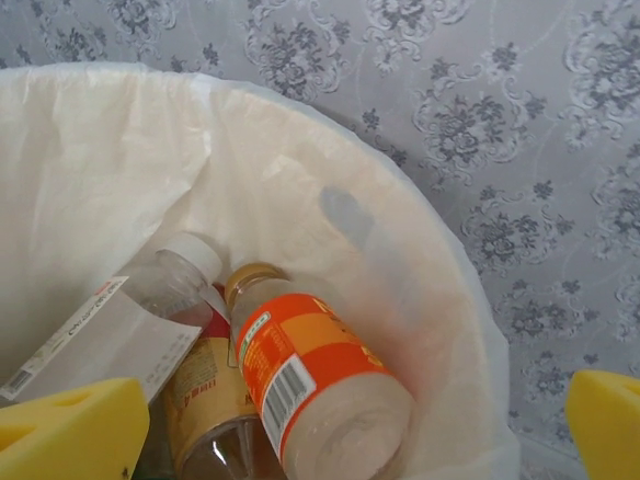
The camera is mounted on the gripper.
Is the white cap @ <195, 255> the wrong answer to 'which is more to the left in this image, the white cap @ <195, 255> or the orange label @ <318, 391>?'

no

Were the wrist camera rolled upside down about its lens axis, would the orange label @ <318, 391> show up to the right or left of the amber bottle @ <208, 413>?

left

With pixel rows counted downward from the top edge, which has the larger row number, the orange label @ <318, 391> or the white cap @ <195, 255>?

the orange label

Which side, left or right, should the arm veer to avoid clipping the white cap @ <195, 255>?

right

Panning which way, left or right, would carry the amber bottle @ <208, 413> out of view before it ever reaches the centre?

right

